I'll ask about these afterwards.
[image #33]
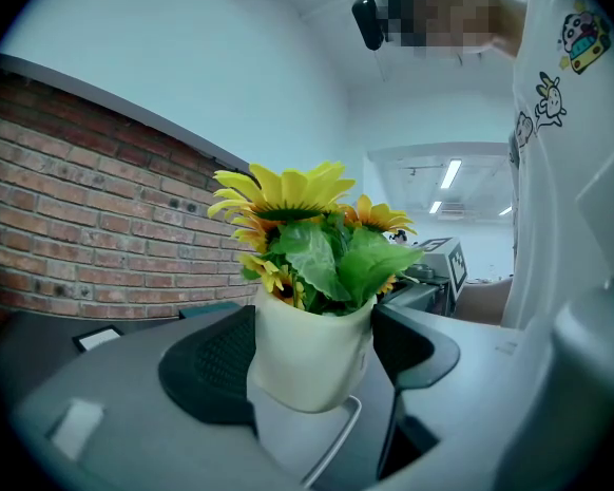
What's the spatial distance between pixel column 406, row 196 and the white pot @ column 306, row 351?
5072 mm.
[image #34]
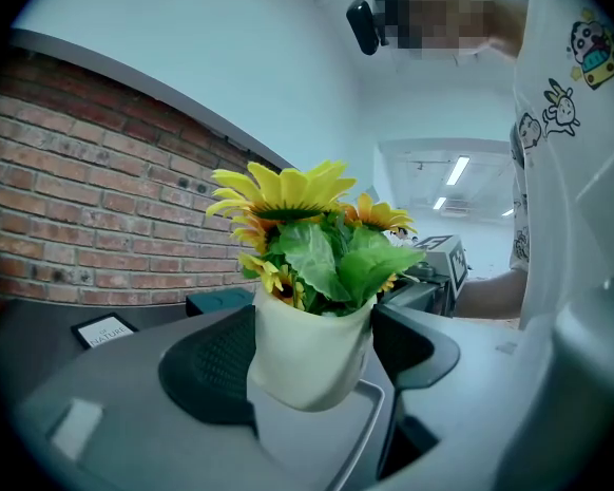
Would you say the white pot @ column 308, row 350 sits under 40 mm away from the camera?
No.
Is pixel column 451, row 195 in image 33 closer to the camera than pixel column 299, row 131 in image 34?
No.
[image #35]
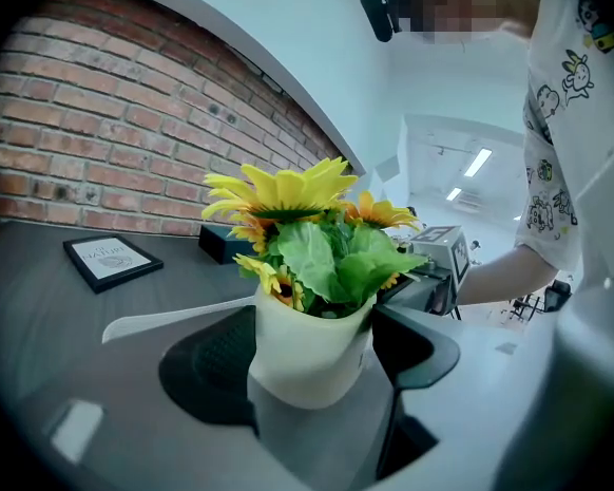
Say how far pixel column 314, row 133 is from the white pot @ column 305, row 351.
966 mm.
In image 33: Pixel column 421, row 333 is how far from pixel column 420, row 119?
1872 mm.
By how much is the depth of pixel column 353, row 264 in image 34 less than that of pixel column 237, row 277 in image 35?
264 mm.
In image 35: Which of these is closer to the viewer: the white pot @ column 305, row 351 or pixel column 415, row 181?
The white pot @ column 305, row 351.
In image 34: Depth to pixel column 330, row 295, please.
94 mm.
